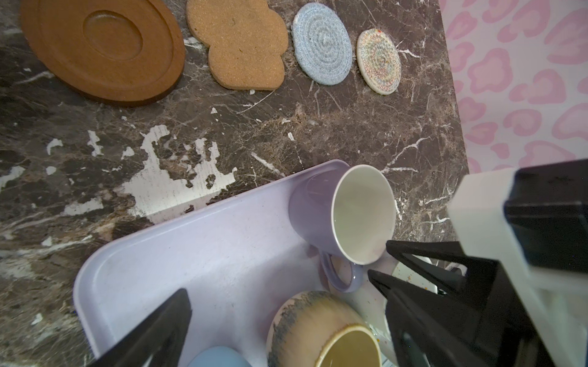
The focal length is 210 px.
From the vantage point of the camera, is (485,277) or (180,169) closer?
(485,277)

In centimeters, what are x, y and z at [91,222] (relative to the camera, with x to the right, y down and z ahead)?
(-16.1, 3.1, 17.0)

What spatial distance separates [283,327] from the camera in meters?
0.191

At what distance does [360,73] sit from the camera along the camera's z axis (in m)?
0.333

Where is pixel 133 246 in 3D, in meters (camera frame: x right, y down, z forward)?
(-0.133, 0.051, 0.178)

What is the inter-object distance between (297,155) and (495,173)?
0.630ft

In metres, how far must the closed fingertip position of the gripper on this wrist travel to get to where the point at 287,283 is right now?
0.165

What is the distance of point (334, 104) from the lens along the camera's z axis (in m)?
0.302

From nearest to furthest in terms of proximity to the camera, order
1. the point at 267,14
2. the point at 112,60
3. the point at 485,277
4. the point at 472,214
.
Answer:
1. the point at 472,214
2. the point at 485,277
3. the point at 112,60
4. the point at 267,14

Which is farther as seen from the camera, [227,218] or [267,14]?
[267,14]

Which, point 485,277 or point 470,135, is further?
point 470,135

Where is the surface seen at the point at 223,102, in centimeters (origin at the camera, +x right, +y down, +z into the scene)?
(-6.9, -8.3, 22.6)

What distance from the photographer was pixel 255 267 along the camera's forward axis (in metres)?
0.230

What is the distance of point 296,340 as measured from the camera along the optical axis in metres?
0.175

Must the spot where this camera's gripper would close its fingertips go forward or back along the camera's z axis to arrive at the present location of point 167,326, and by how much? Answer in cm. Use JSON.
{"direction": "back", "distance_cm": 1.7}

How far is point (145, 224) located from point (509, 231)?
0.242m

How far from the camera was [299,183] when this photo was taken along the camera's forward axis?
0.261m

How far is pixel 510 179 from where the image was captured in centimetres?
9.0

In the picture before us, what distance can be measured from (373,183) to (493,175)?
0.380 ft

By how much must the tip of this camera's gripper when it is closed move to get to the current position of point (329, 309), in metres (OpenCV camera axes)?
(0.041, 0.060, 0.098)

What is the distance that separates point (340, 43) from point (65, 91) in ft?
1.054

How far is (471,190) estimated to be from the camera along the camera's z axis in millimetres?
99

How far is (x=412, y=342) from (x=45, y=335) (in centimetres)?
24.6

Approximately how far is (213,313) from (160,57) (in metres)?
0.238

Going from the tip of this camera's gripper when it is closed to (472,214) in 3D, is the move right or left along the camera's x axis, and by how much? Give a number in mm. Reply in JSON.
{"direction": "right", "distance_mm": 84}

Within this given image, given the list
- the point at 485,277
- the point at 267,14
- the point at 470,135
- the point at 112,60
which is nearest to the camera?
the point at 485,277

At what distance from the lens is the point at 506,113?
479 millimetres
